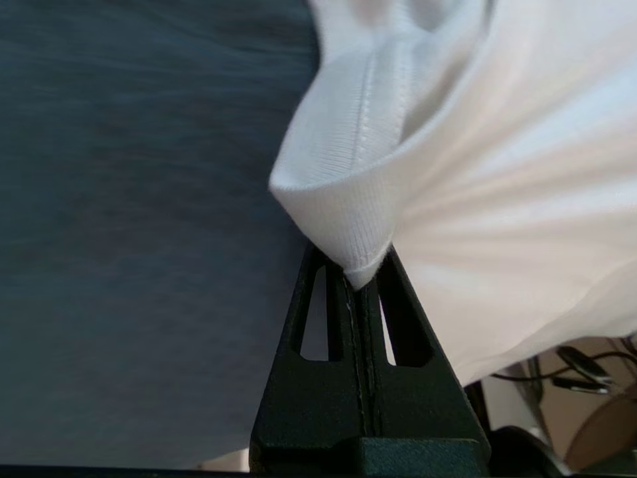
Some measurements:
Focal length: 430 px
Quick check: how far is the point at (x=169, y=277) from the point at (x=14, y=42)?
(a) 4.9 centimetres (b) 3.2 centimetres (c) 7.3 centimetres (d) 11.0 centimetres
c
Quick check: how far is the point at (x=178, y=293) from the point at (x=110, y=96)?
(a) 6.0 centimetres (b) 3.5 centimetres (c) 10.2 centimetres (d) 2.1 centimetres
a
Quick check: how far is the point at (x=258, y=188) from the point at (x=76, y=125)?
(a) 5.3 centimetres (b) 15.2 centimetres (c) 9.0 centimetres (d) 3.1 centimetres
a
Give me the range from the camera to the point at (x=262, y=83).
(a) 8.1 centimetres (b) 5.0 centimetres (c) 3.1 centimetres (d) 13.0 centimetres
d
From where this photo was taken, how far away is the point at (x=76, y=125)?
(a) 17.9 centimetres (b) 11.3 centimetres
b
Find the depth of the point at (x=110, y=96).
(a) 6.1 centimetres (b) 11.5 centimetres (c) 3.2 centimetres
b
